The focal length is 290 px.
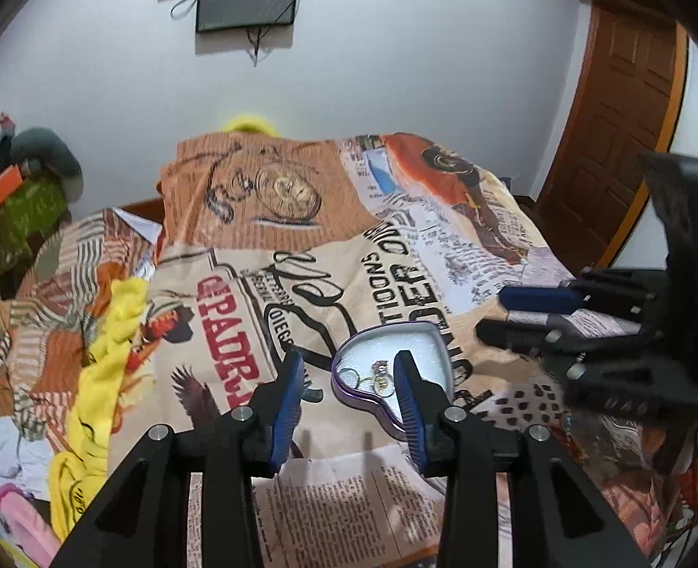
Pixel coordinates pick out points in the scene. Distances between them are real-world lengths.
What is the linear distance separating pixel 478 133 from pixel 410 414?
71.83 inches

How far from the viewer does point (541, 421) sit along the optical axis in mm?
181

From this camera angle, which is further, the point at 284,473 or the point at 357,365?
the point at 357,365

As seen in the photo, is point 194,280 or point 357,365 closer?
point 357,365

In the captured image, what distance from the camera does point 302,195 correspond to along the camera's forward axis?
0.517 m

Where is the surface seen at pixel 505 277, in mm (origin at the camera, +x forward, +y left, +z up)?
(313, -189, 8)

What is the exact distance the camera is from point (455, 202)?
1.917 feet

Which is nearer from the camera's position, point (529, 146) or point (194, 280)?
point (194, 280)

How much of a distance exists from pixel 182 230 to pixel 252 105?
98.4cm

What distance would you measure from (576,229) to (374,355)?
6.828 feet

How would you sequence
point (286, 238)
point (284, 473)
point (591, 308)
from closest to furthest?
point (591, 308) < point (284, 473) < point (286, 238)

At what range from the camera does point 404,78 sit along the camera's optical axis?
1123 mm

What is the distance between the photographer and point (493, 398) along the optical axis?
201 millimetres

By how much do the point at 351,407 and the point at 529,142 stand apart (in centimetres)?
214.7

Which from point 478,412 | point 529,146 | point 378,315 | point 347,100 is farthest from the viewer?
point 529,146

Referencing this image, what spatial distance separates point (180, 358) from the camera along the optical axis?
0.213 m

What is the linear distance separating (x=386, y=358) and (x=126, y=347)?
11.98 inches

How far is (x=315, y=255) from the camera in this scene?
0.393 m

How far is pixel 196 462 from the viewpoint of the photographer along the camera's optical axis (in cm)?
6.2

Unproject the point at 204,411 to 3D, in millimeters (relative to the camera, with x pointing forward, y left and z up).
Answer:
(193, 115, -101)

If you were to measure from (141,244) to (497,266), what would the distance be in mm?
841

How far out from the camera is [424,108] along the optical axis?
1.263m

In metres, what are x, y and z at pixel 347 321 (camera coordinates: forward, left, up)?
(0.274, 0.001, -0.036)
